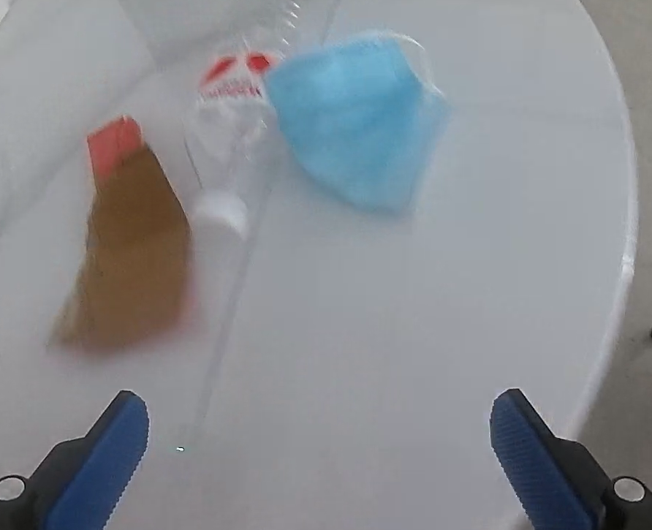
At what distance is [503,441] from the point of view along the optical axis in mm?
102

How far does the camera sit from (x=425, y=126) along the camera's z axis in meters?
0.211

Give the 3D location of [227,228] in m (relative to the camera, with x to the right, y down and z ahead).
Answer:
(-0.054, -0.020, 0.241)

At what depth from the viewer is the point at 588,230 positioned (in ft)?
0.754

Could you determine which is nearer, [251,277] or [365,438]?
[365,438]

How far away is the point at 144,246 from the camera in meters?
0.286

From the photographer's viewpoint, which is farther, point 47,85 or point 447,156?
point 47,85

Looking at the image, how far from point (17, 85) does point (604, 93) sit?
0.659 meters

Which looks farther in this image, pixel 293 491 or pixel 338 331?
pixel 338 331

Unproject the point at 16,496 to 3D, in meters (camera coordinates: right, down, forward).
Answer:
(-0.057, 0.043, 0.060)

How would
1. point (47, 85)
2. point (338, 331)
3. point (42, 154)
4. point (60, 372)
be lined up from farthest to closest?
point (47, 85) → point (42, 154) → point (60, 372) → point (338, 331)

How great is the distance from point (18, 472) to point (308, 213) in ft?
0.894

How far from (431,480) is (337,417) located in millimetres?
58

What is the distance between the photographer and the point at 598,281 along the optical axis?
0.712ft

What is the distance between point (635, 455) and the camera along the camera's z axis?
2.465ft

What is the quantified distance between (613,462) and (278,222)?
3.060ft

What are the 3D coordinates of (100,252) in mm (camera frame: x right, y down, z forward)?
(-161, -9, 292)

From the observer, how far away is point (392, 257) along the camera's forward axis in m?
0.249

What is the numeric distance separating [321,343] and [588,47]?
316mm

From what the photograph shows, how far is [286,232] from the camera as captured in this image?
10.64 inches

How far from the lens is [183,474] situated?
0.718ft

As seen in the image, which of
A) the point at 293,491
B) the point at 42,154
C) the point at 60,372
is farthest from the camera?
the point at 42,154

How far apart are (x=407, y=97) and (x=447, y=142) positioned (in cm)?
6.0
